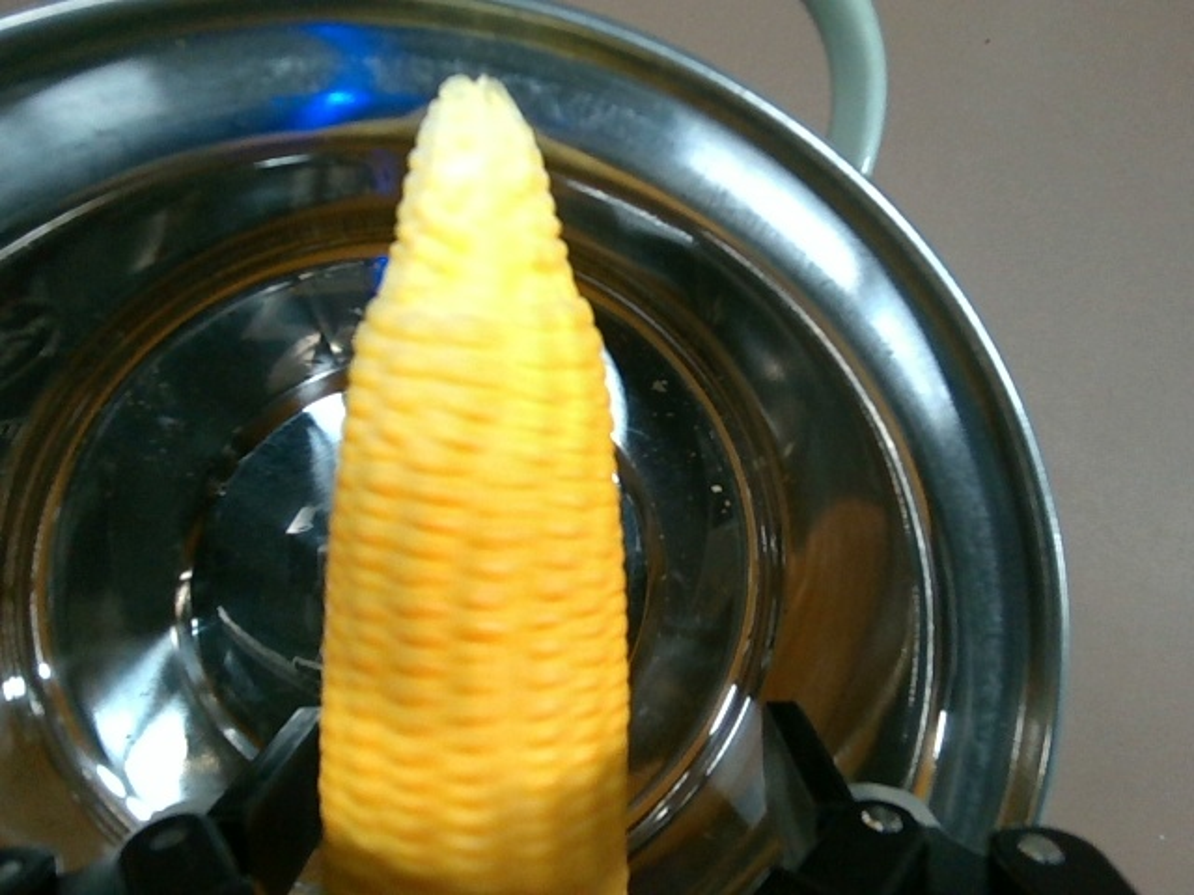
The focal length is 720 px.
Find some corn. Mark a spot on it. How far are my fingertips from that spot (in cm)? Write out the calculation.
Where the fingertips would meet: at (554, 713), depth ≈ 16.4 cm
Corn: at (474, 722), depth ≈ 11.2 cm
Forward = object depth − fingertip depth = 11.2 − 16.4 = -5.2 cm
Right of the fingertips ≈ -0.9 cm
Down from the fingertips ≈ -1.7 cm
Total distance = √(forward² + right² + down²) = √((-5.2)² + (-0.9)² + (-1.7)²) = 5.5 cm
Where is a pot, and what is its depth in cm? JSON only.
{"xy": [844, 545], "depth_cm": 17.1}
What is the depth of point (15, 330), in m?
0.136
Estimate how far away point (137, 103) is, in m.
0.105
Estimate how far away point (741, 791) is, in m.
0.206
